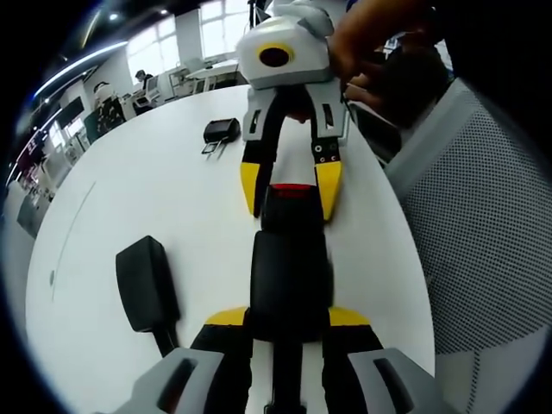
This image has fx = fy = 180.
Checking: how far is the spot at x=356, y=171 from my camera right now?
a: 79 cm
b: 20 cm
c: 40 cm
b
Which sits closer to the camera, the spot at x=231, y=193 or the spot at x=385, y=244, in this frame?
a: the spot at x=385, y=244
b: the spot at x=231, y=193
a
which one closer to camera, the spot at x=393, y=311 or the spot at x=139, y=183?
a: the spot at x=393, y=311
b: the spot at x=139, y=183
a
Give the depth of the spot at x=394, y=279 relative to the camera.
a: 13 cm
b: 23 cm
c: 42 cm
a
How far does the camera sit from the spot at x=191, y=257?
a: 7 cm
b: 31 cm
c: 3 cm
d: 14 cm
d
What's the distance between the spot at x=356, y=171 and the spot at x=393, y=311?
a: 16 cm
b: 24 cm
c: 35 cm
a
